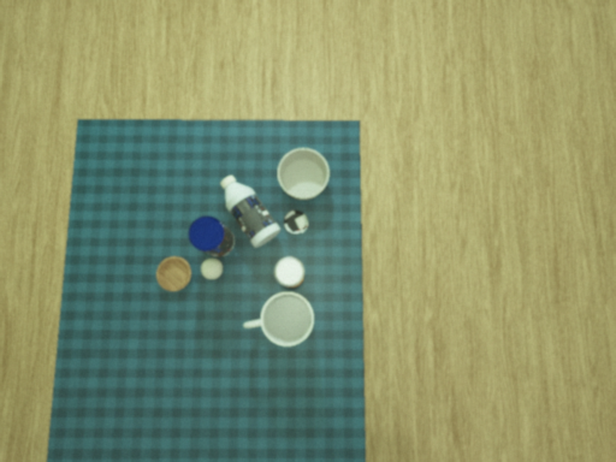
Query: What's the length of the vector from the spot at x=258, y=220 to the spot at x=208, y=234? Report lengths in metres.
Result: 0.11
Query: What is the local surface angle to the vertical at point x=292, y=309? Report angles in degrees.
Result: 90
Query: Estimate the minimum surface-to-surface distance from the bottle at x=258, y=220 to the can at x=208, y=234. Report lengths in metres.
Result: 0.02
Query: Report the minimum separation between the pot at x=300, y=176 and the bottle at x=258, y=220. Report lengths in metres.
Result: 0.05
